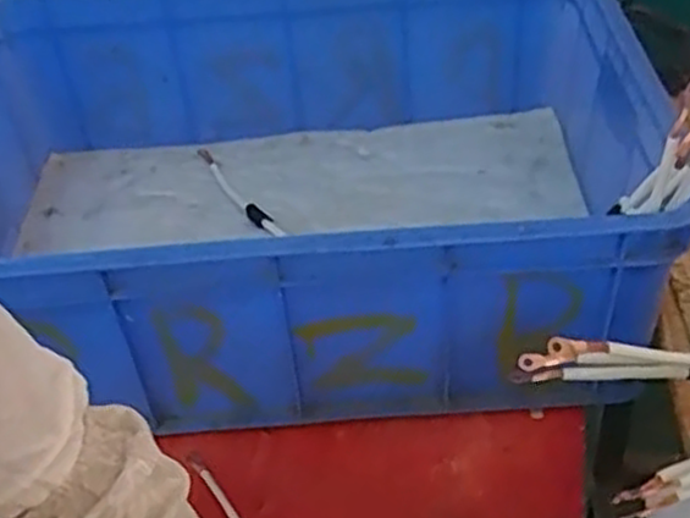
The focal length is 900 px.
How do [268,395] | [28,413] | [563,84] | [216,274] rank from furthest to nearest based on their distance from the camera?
[563,84]
[268,395]
[216,274]
[28,413]

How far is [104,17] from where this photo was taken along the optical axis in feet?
3.056

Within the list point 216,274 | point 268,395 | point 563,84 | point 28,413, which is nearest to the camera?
point 28,413

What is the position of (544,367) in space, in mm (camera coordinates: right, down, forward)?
(130, 70, 578)

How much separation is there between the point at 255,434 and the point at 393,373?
0.407ft

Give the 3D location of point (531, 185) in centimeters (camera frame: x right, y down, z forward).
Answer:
(19.5, -7.7, 93.3)

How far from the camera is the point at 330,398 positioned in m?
0.718

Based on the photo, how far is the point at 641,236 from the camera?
0.595 metres

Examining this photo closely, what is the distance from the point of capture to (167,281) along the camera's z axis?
62.2 centimetres

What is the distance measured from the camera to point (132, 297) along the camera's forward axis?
62.9cm

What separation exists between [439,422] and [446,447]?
0.070 ft

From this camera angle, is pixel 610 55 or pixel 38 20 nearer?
pixel 610 55

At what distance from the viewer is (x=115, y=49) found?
954 mm

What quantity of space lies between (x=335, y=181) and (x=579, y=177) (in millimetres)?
258

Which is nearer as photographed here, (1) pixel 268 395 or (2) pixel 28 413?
(2) pixel 28 413

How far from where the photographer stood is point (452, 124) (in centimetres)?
98.7

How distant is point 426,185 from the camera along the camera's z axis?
961 mm

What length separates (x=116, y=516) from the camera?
386mm

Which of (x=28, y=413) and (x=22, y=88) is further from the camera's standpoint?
(x=22, y=88)

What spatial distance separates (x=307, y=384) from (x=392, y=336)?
0.263ft

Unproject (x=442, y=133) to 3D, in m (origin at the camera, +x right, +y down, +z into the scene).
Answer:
(0.107, -0.137, 0.986)

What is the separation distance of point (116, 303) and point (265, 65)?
0.429 m

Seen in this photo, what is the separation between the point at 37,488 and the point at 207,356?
31.2cm
